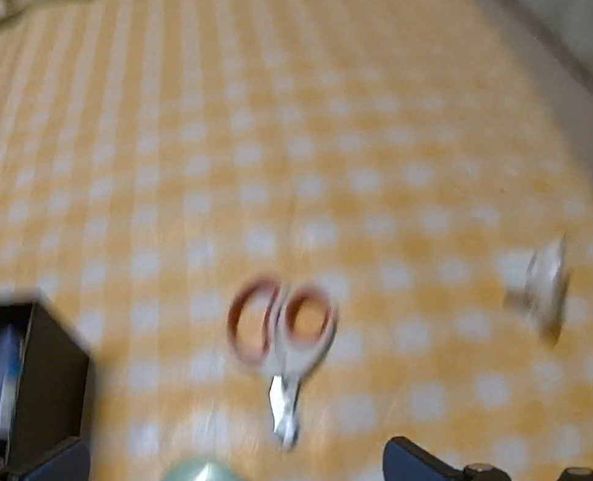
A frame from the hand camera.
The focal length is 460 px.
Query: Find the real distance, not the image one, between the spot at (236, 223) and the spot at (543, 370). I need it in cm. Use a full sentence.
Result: The real-world distance between the spot at (236, 223) and the spot at (543, 370) is approximately 21.4 cm.
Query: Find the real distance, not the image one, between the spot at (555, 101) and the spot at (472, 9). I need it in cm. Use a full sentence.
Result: The real-world distance between the spot at (555, 101) and the spot at (472, 9) is approximately 15.8 cm.
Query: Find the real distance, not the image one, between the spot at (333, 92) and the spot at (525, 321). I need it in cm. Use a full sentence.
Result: The real-world distance between the spot at (333, 92) and the spot at (525, 321) is approximately 23.1 cm.
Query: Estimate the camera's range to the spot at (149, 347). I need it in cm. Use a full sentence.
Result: From the viewpoint of this photo, the spot at (149, 347) is 25.5 cm away.
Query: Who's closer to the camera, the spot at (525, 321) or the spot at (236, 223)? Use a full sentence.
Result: Comparing the spot at (525, 321) with the spot at (236, 223), the nearer to the camera is the spot at (525, 321).
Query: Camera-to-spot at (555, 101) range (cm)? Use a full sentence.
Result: The estimated depth of the spot at (555, 101) from the camera is 36.7 cm.
